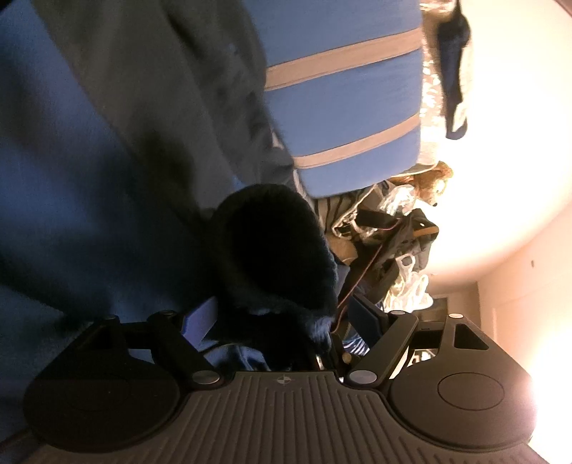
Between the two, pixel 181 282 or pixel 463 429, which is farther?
pixel 181 282

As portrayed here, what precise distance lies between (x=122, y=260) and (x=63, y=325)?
0.054 metres

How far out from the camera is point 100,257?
11.8 cm

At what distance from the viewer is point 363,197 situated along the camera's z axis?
2.201 ft

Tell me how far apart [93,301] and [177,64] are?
6.23 inches

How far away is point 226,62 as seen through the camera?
0.201 m

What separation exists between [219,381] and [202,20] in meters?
0.235

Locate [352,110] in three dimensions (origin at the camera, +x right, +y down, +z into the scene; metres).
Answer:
(0.125, -0.231, 0.431)

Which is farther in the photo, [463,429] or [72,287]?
[72,287]

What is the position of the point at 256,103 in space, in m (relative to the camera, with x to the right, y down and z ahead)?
(-0.030, -0.151, 0.270)

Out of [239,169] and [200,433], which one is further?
[239,169]

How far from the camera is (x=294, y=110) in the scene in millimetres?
417

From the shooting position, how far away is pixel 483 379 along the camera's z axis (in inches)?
1.93

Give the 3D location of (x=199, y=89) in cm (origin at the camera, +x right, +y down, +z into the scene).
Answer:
(-7.0, -12.4, 18.8)

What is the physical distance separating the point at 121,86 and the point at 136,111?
20 millimetres

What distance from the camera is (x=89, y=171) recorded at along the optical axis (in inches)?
4.08

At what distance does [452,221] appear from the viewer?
61.77 inches

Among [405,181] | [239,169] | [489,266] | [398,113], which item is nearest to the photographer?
[239,169]

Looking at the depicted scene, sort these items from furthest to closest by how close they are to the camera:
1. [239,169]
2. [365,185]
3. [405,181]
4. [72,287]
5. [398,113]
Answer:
1. [405,181]
2. [365,185]
3. [398,113]
4. [239,169]
5. [72,287]

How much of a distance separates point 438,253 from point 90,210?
257.1 centimetres

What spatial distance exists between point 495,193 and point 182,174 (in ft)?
5.542

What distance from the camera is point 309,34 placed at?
0.290 meters

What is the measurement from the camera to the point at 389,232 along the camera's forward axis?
0.738 meters
